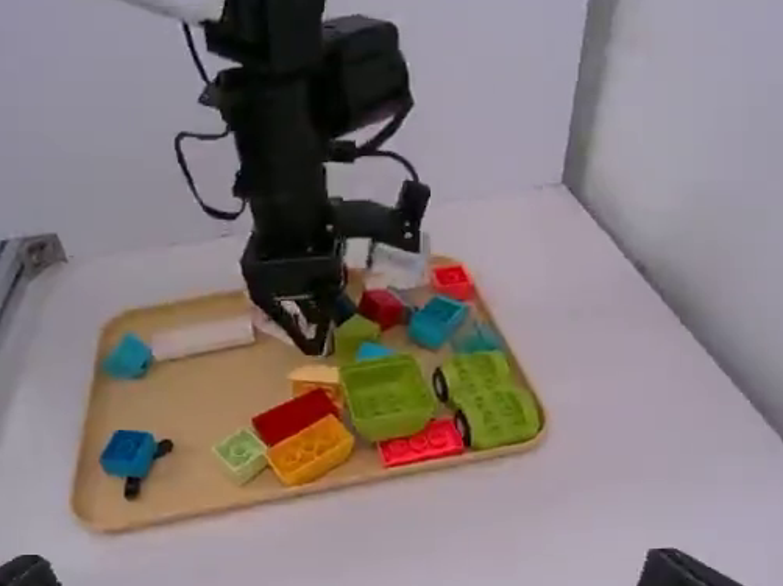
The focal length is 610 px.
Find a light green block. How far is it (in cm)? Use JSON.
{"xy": [240, 452], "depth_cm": 47.4}
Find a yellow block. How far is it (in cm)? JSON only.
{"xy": [303, 457], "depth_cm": 46.6}
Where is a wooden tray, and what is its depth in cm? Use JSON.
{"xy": [192, 401], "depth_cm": 54.5}
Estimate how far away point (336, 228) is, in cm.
44.3
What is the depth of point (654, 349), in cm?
54.9
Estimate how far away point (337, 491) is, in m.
0.466
